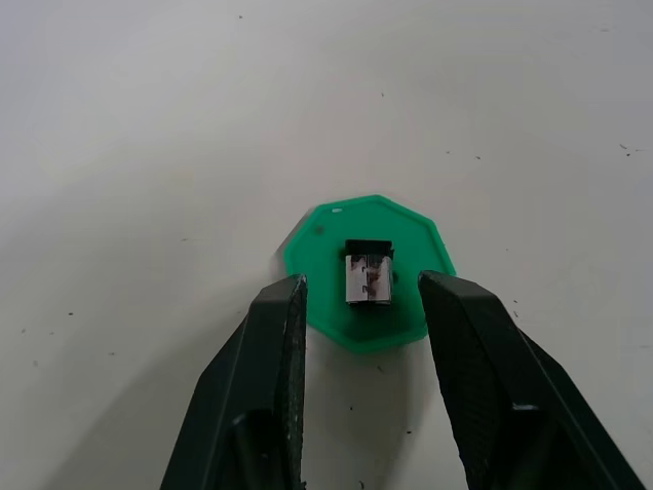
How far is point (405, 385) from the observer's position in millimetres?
97

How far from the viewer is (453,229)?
0.393ft

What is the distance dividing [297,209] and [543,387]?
0.084m

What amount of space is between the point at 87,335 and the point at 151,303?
0.018m

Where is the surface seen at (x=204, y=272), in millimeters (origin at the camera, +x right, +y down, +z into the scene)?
(-35, 8, 115)

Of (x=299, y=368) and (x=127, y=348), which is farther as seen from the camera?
(x=127, y=348)

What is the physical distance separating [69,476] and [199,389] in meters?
0.054

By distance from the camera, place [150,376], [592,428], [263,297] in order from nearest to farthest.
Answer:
[592,428], [263,297], [150,376]

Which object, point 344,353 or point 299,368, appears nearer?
point 299,368

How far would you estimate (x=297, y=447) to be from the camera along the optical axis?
7.3 centimetres

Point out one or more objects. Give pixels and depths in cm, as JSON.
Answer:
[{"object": "small silver-and-black receiver", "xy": [367, 273], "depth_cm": 10.9}]

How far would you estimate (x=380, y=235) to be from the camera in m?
0.119

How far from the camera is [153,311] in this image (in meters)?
0.110

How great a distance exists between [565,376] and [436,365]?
0.029m

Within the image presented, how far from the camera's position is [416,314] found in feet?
0.349

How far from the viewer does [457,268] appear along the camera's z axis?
0.113m

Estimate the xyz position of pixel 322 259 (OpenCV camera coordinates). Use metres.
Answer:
(-0.001, 0.004, 0.115)

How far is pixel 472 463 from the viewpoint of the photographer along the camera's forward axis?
70 millimetres
